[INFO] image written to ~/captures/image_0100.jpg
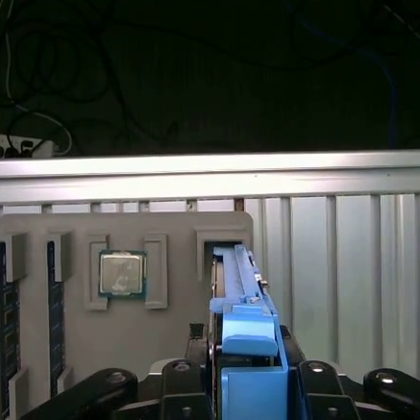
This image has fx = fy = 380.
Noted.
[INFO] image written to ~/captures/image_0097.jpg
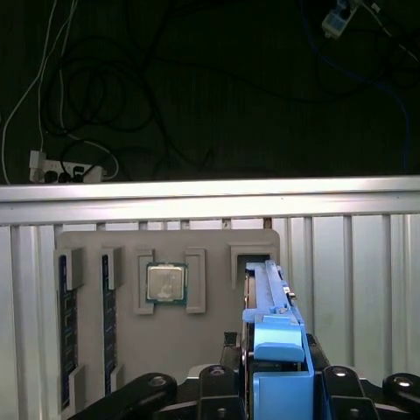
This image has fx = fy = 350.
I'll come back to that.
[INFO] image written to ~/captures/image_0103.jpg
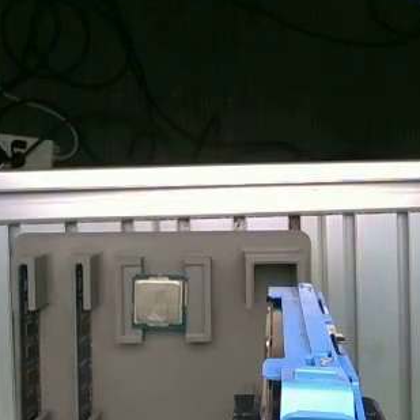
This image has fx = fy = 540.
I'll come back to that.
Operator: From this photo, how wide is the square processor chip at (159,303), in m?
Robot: 0.036
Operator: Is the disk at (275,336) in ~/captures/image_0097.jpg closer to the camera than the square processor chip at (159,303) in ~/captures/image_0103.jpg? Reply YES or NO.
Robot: YES
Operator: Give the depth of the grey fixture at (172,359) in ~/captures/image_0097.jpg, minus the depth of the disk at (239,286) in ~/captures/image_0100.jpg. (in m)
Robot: 0.153
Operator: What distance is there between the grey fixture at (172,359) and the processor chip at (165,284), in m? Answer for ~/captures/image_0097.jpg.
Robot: 0.075
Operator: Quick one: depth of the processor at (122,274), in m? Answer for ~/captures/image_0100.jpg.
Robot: 0.298
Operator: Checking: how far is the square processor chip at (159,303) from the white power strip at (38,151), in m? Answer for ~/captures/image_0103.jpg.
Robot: 0.959
